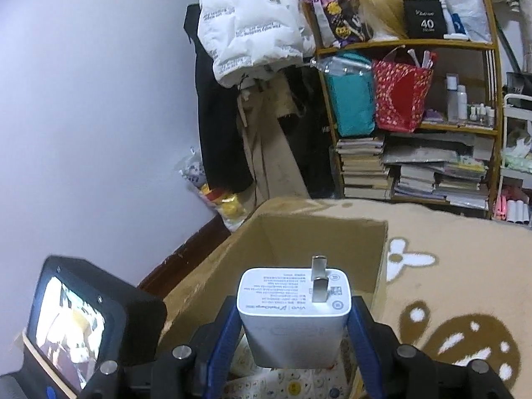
Is there a white plug charger in this image? (Y/N)
Answer:
Y
Does this frame include the open cardboard box? (Y/N)
Answer:
Y
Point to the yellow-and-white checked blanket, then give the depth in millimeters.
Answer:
Yellow-and-white checked blanket not visible
